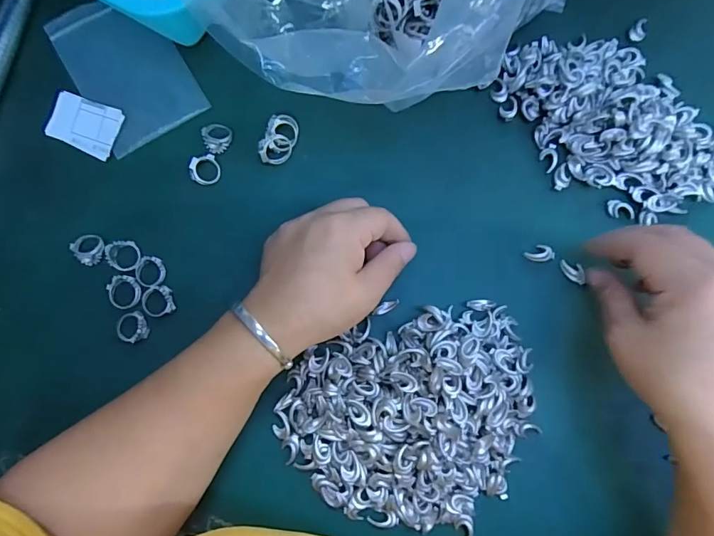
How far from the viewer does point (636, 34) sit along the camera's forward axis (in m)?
0.364

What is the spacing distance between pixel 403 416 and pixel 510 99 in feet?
0.801

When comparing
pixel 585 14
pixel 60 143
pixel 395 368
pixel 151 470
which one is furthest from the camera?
pixel 585 14

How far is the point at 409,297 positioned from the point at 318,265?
9.1cm

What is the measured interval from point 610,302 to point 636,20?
0.235 m

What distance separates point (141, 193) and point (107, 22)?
137 mm

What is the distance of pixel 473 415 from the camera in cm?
28.0

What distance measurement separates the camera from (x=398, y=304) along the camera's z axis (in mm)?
313

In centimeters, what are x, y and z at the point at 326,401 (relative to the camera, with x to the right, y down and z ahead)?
(-2.0, 8.9, 29.0)

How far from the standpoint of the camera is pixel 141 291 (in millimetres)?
307

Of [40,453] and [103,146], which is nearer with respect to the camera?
[40,453]

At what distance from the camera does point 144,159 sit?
0.327 metres

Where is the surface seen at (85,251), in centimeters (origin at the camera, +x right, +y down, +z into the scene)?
(-19.5, -1.2, 30.7)

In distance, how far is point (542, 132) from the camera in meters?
0.343

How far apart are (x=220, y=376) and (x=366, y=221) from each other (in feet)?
0.409

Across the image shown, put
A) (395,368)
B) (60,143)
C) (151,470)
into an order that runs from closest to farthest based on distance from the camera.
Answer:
(151,470)
(395,368)
(60,143)

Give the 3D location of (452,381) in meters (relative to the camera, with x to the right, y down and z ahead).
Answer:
(0.060, 0.072, 0.283)

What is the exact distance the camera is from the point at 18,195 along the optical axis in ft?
1.041

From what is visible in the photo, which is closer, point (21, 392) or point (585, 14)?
point (21, 392)

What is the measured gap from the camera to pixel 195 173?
31.8cm

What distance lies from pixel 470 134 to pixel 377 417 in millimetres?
217

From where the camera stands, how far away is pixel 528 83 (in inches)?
13.56

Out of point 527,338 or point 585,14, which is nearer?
point 527,338
